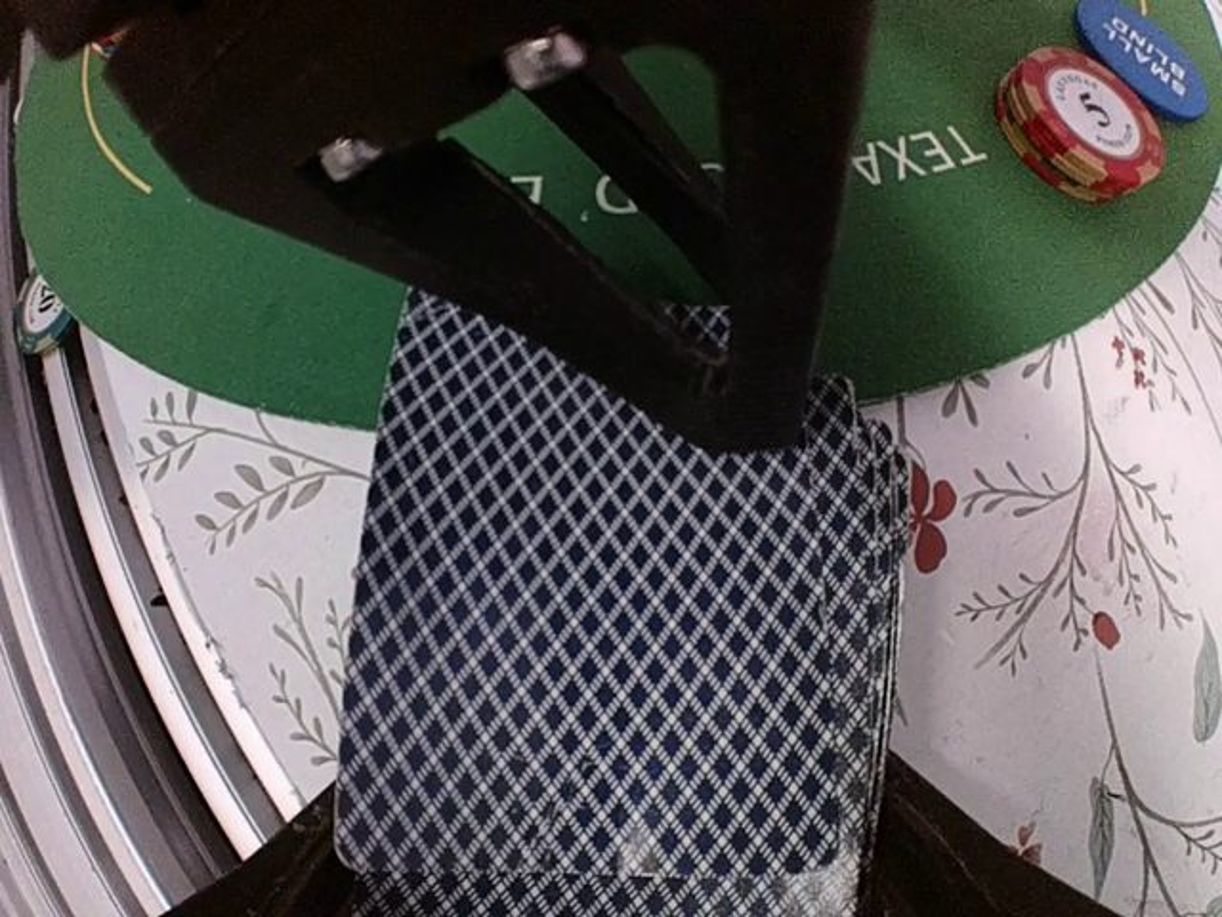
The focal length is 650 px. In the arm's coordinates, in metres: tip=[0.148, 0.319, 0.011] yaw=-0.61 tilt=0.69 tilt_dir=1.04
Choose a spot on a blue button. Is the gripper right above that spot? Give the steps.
Blue button: pixel (1114, 37)
Going straight down, the gripper lands at: (623, 788)
Offset right in the picture ≈ 0.146 m
Offset up in the picture ≈ 0.170 m
Picture right, in the arm's axes = (cos(yaw), sin(yaw)) = (cos(-0.61), sin(-0.61)) = (0.820, -0.573)
Picture up, in the arm's axes = (-sin(yaw), cos(yaw)) = (0.573, 0.820)
Move = offset right × picture right + offset up × picture up = 0.146 × (0.820, -0.573) + 0.170 × (0.573, 0.820) = (0.217, 0.056) m
Goal = tip + move = (0.148, 0.319) + (0.217, 0.056) = (0.365, 0.375) m
Distance to move = √(0.217² + 0.056²) = 0.224 m
Lined up (within 0.02 m)? 0.224 ≥ 0.02, so no
